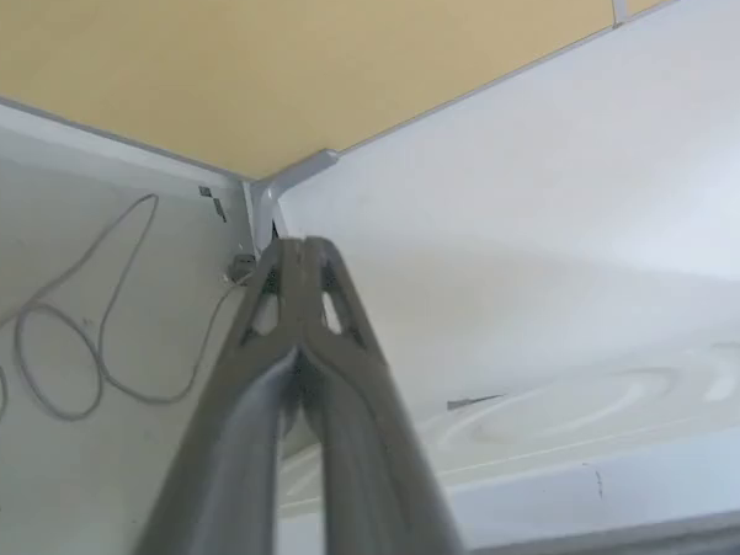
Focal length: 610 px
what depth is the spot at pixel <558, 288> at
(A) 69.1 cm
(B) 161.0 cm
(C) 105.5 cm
(C)
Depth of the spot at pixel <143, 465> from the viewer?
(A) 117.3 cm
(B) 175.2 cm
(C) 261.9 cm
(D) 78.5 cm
(D)
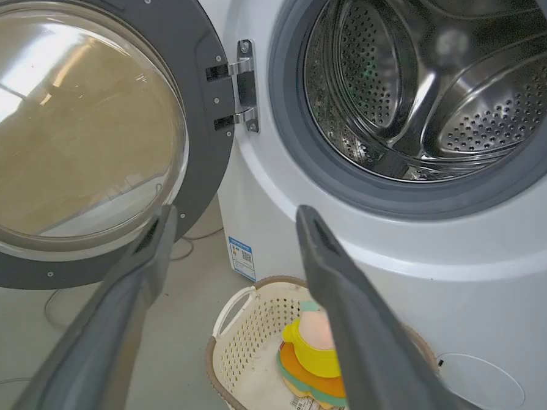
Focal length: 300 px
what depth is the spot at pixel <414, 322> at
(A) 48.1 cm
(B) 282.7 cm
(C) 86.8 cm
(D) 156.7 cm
(A)
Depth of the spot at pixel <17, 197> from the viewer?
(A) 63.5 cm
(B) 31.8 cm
(B)
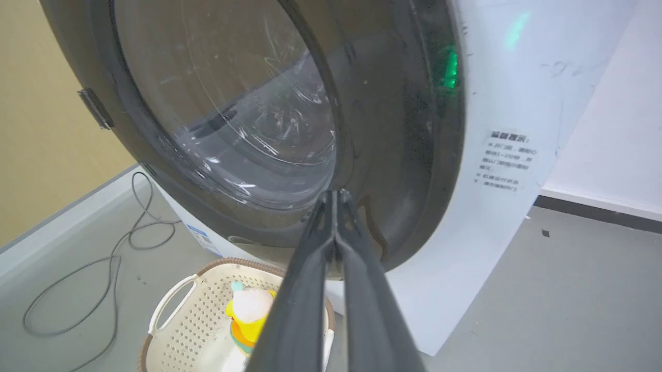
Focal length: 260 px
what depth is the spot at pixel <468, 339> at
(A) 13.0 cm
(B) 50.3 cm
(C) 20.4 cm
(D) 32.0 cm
(B)
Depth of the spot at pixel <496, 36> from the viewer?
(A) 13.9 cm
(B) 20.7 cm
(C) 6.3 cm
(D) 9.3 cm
(A)
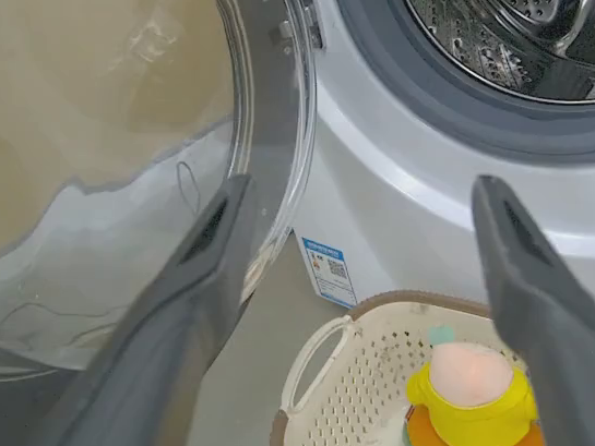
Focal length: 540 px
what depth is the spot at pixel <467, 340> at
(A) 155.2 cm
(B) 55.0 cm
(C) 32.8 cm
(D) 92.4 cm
(B)
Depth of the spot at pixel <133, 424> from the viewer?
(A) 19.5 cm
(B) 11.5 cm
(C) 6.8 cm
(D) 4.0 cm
(C)
